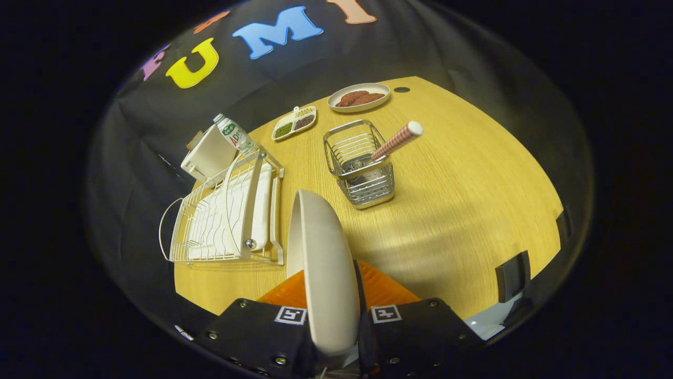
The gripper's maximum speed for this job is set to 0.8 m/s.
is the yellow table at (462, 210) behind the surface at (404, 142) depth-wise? Yep
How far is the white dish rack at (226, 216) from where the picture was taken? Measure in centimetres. 18.4 cm
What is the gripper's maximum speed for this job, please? 0.8 m/s
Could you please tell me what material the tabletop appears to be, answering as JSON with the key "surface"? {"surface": "light wood"}
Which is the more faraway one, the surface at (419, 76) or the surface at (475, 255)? The surface at (419, 76)
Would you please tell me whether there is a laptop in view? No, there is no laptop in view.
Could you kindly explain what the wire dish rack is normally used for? It is normally used for holding dishes while they drain and dry.
